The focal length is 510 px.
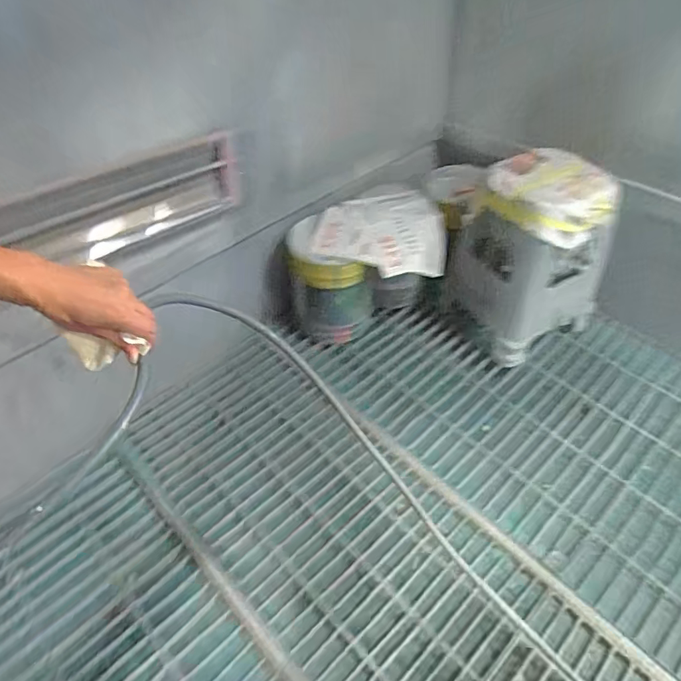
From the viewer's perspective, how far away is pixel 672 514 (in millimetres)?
1292

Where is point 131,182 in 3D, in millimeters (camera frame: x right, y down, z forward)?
(-496, -375, 1202)

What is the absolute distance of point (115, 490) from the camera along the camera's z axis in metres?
1.381

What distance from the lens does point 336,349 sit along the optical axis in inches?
67.28

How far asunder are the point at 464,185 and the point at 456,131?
0.196m

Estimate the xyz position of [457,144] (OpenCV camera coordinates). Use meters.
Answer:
(0.405, -0.678, 1.748)

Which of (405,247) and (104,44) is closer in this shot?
(104,44)

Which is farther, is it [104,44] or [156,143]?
[156,143]

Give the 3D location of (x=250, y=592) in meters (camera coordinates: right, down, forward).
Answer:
(-0.212, 0.593, 1.191)

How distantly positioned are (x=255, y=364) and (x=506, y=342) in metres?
0.824

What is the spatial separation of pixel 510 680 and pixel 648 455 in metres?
0.721

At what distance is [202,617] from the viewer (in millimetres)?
1170

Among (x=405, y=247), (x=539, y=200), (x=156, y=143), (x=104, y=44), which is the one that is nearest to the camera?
(x=104, y=44)

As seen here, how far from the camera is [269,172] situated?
52.82 inches

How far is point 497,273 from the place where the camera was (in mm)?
1557

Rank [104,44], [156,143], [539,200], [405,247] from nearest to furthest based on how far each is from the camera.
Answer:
[104,44], [156,143], [539,200], [405,247]

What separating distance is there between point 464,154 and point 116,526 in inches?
63.28

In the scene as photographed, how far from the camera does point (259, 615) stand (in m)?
1.159

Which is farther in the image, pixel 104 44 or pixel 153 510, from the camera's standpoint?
pixel 153 510

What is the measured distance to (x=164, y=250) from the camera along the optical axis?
135.3 cm

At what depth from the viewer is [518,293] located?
153.7 centimetres

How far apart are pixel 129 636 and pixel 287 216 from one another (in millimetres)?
1135

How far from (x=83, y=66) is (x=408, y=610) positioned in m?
1.373
